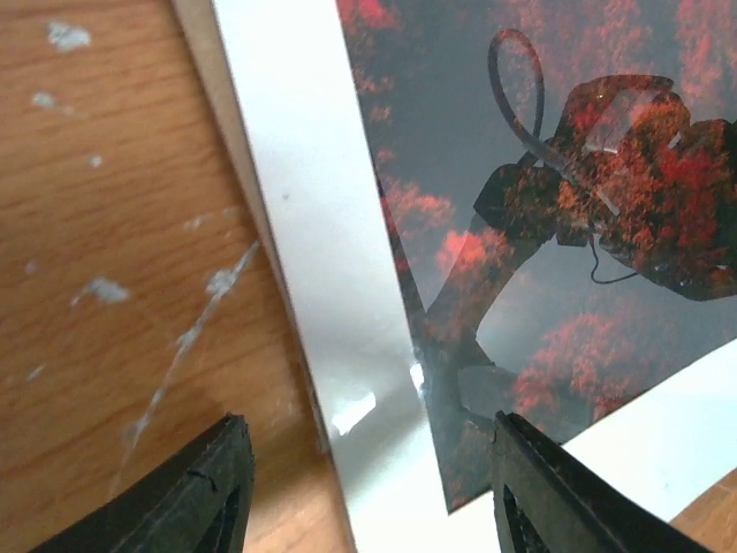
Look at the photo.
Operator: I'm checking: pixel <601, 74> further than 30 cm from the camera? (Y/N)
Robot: N.
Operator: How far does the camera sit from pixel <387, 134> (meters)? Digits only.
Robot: 0.107
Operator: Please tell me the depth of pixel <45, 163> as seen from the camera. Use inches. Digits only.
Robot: 3.1
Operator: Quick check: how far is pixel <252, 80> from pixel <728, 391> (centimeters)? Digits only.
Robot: 20.5
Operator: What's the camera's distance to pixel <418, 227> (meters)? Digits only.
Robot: 0.113
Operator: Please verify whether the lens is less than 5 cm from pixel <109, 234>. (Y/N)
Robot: N.
